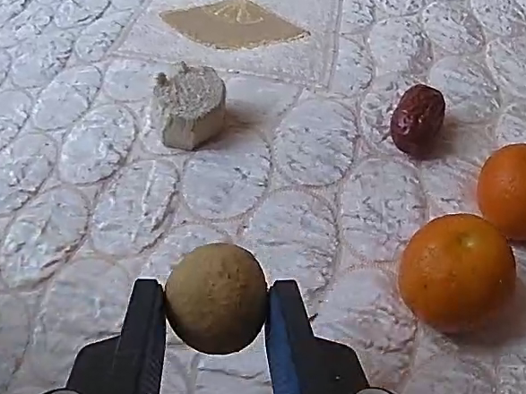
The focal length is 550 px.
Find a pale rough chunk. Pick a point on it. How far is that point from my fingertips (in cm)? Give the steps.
Where the fingertips would meet: pixel (208, 311), depth ~ 12.9 cm
Pale rough chunk: pixel (192, 94), depth ~ 20.7 cm
Ahead = object depth - fingertip depth = 20.7 - 12.9 = 7.8 cm
Right of the fingertips ~ -0.5 cm
Down from the fingertips ~ -6.1 cm
Straight-line distance = sqrt(ahead**2 + right**2 + down**2) = sqrt(7.8**2 + (-0.5)**2 + (-6.1)**2) = 9.9 cm
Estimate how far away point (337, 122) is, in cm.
21.1
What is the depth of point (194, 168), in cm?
20.4
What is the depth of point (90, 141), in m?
0.222
